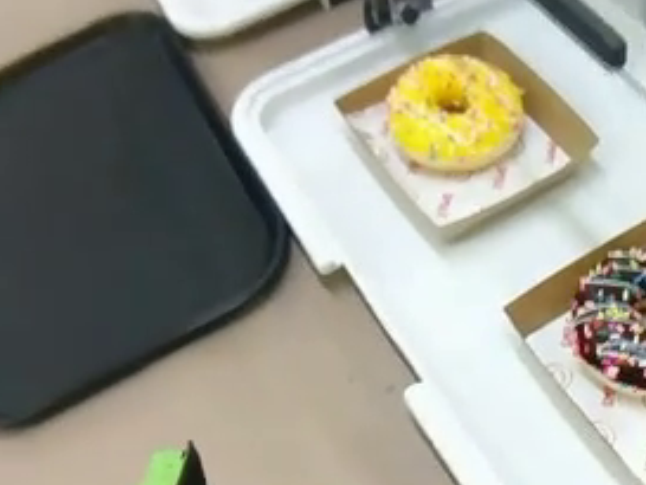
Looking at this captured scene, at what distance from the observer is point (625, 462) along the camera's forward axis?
1.417 ft

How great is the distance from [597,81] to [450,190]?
0.15 meters

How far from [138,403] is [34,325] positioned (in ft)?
0.35

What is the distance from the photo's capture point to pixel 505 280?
521 millimetres

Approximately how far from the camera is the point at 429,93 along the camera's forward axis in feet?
1.91

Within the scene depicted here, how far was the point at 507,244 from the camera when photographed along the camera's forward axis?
0.54 metres

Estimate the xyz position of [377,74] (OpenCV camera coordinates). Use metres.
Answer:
(0.040, -0.127, 0.643)

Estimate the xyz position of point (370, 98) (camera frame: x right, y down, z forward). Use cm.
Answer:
(3.3, -10.4, 61.4)

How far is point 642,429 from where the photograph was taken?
0.45m

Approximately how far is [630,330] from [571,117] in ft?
0.57

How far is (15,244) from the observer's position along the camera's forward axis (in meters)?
0.62

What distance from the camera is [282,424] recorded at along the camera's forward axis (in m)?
0.50

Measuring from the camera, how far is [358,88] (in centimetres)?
60.5

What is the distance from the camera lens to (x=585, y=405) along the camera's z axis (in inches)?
18.10

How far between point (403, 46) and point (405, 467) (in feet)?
1.08

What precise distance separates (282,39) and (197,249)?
21.6 centimetres

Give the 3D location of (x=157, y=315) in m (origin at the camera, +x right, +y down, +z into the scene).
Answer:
(-0.111, 0.049, 0.562)

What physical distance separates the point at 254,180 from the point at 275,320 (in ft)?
0.37
